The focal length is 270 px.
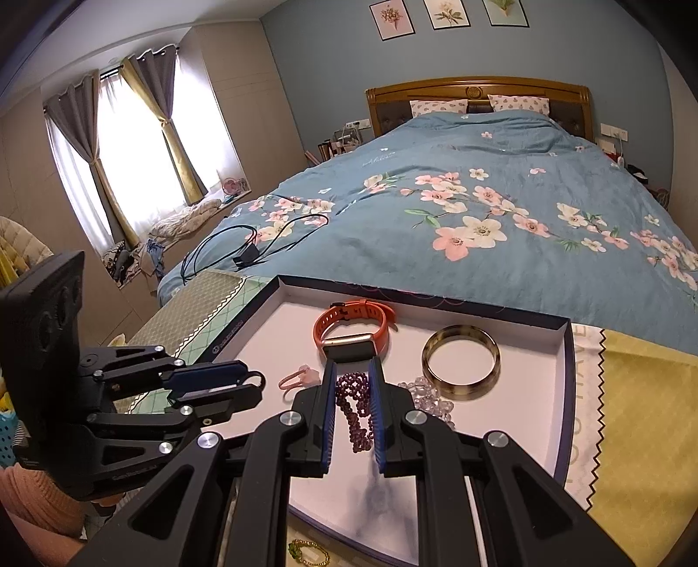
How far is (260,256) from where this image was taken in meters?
0.679

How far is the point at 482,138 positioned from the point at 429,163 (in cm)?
69.6

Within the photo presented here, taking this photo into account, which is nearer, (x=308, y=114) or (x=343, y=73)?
(x=343, y=73)

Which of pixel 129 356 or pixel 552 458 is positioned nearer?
pixel 552 458

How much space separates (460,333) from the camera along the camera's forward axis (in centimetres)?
20.7

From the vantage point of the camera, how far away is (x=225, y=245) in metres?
0.764

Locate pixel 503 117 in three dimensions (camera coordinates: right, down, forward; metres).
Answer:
(0.946, -1.141, 1.159)

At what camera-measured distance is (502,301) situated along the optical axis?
32.4 centimetres

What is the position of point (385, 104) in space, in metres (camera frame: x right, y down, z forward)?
(0.287, -1.606, 1.732)

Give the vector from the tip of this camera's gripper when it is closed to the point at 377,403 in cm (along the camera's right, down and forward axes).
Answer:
(0.8, -0.1, -4.1)

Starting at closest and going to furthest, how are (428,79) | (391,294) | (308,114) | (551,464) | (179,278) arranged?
(551,464)
(391,294)
(179,278)
(428,79)
(308,114)

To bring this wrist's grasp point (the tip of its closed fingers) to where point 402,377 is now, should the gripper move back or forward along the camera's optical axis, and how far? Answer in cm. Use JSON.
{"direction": "forward", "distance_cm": 6.7}

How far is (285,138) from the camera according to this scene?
2.322 meters

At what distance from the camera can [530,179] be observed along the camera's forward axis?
638mm

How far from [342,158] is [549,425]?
1.412m

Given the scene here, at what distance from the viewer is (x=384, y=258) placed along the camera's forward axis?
43.9 cm

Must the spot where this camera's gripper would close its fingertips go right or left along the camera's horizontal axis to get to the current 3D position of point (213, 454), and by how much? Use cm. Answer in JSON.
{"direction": "left", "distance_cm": 3.9}

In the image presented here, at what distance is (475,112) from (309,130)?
1.701m

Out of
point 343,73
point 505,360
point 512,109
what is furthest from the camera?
point 343,73

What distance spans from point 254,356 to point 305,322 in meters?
0.063

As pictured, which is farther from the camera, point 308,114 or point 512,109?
point 308,114

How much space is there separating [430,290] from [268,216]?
2.382ft

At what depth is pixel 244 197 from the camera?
2178 mm

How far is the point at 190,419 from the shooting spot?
4.41 inches

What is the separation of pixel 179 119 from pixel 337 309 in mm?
2686

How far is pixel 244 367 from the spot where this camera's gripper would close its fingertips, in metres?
0.081

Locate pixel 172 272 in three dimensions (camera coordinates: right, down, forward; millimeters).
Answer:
(-694, -114, 873)
